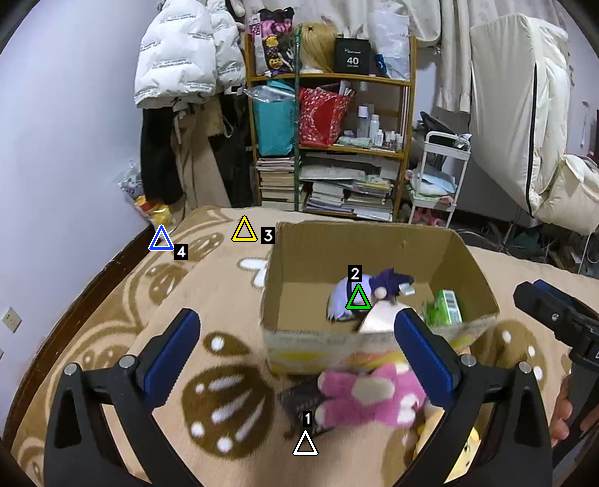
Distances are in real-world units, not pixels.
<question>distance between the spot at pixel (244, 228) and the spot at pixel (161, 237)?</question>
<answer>~860 millimeters</answer>
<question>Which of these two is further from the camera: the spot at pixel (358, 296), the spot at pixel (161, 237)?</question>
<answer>the spot at pixel (161, 237)</answer>
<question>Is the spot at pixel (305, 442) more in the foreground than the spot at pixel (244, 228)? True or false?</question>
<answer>true</answer>
